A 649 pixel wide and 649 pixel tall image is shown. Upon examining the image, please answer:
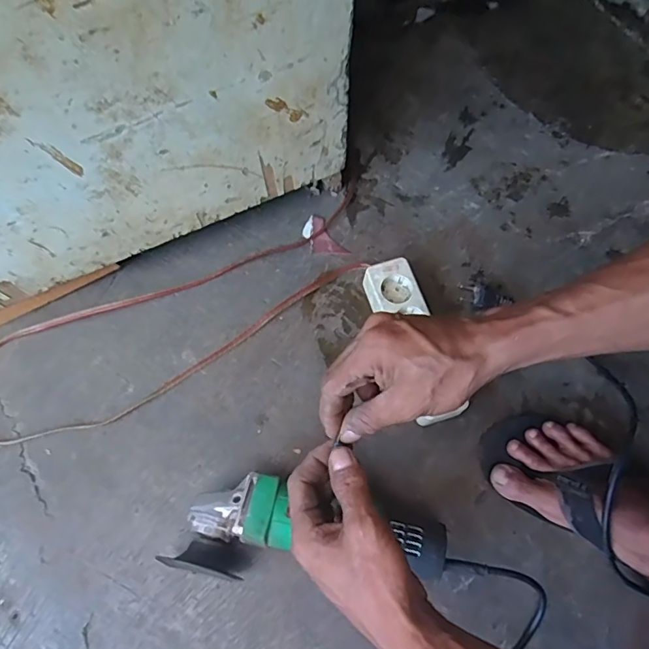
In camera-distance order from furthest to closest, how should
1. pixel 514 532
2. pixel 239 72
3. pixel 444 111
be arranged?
1. pixel 444 111
2. pixel 514 532
3. pixel 239 72

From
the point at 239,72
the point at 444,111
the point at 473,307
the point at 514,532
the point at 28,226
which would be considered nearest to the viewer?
the point at 239,72

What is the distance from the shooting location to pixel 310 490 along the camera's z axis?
0.37 m

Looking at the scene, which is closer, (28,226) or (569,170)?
(28,226)

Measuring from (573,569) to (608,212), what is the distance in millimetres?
489

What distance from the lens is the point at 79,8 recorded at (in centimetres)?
33.4

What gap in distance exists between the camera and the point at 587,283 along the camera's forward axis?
331mm

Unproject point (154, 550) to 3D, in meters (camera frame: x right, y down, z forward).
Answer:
(-0.181, 0.240, 0.520)

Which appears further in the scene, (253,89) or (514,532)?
(514,532)

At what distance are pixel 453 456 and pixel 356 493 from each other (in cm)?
25.7

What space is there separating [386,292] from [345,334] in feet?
0.25

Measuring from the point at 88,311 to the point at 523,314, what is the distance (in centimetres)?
51.0

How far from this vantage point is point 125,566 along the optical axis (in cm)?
51.4

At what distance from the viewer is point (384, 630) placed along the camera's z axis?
30.6 cm

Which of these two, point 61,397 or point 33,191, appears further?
point 61,397

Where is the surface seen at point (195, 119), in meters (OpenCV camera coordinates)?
(-0.121, -0.193, 0.461)

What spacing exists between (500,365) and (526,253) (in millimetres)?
390

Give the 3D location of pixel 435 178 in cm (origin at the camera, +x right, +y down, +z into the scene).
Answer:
(16.2, -21.4, 71.7)

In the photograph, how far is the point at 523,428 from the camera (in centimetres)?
56.0

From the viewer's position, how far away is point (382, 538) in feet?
1.05

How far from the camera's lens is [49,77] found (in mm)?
366

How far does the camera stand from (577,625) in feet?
1.66

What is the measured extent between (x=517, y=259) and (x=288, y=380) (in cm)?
35.0
